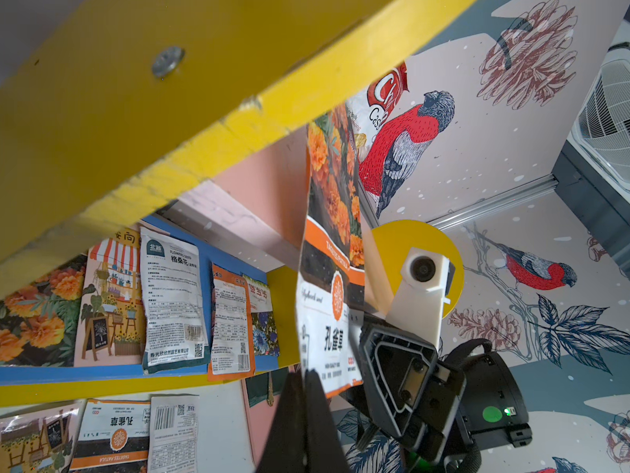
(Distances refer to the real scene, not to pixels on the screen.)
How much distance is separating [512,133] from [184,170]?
820 mm

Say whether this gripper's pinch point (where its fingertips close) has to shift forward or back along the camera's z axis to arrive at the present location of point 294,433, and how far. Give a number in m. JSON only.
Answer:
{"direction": "back", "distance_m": 0.028}

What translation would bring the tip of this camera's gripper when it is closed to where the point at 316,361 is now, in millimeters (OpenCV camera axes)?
(5, -6, 3)

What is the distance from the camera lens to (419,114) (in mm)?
570

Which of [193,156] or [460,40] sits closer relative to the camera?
[193,156]

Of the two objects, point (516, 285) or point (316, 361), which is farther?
point (516, 285)

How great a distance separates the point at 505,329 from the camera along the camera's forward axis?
76.2 cm

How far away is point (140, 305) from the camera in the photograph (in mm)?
311

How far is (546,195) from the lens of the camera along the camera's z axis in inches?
33.02

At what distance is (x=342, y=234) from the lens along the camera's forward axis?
0.493 ft

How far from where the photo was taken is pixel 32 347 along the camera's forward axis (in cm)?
20.8

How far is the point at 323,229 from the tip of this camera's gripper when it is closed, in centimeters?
5.8

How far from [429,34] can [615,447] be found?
95.5cm

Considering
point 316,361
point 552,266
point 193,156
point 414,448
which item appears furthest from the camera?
point 552,266

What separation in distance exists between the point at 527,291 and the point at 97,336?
3.141ft

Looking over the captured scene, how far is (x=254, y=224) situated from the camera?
3.57 inches

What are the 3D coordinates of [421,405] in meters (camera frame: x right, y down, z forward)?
(0.077, 0.115, 0.200)

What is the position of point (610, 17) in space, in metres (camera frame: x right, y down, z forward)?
(0.514, -0.357, 0.481)

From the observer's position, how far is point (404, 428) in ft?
0.604

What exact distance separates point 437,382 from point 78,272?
342mm

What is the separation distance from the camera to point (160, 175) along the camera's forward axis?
0.064 meters

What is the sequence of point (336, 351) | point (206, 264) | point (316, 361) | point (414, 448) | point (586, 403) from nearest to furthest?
point (316, 361)
point (336, 351)
point (414, 448)
point (206, 264)
point (586, 403)

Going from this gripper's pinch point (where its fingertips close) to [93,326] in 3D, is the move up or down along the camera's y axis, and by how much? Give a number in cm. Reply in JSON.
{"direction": "down", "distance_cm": 3.5}

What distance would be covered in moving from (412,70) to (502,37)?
0.154 meters

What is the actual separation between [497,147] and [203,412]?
34.79 inches

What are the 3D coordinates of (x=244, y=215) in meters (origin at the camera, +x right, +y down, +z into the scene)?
(-0.023, -0.006, 0.086)

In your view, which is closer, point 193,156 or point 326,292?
point 193,156
